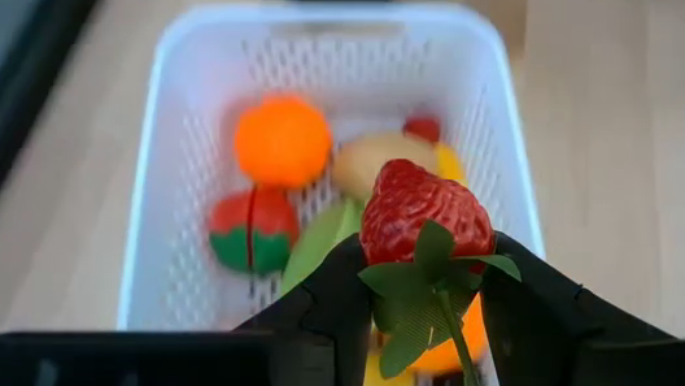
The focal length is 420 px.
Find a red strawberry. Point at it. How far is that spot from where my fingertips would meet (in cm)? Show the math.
Where the fingertips would meet: pixel (428, 252), depth ≈ 11.0 cm
Red strawberry: pixel (415, 198), depth ≈ 8.7 cm
Ahead = object depth - fingertip depth = 8.7 - 11.0 = -2.3 cm
Right of the fingertips ≈ -0.5 cm
Down from the fingertips ≈ -1.5 cm
Distance = √(ahead² + right² + down²) = √((-2.3)² + (-0.5)² + (-1.5)²) = 2.8 cm
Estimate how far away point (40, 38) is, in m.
0.244
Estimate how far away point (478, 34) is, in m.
0.195
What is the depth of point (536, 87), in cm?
28.7
